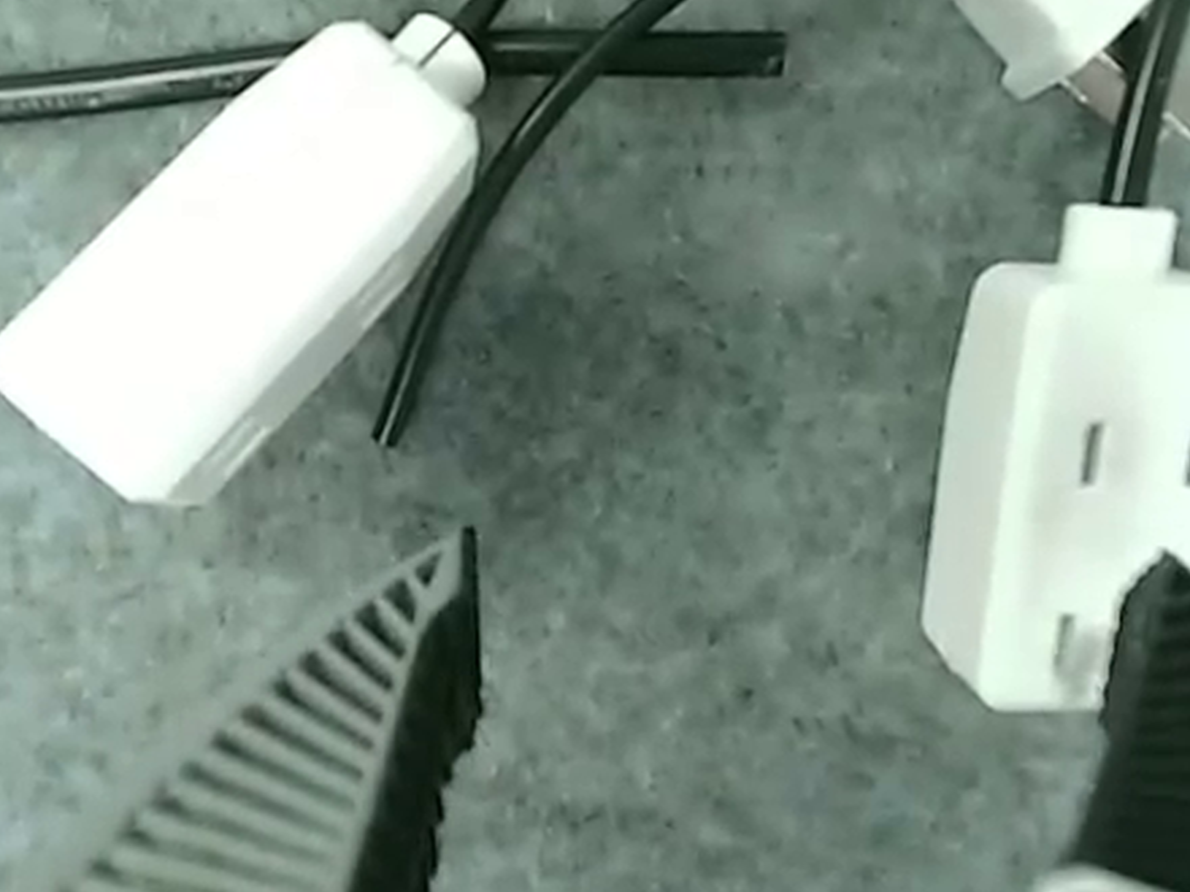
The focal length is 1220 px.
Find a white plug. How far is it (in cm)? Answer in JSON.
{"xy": [1107, 393], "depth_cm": 13.1}
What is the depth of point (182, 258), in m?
0.113
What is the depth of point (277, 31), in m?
0.141
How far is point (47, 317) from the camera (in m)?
0.112
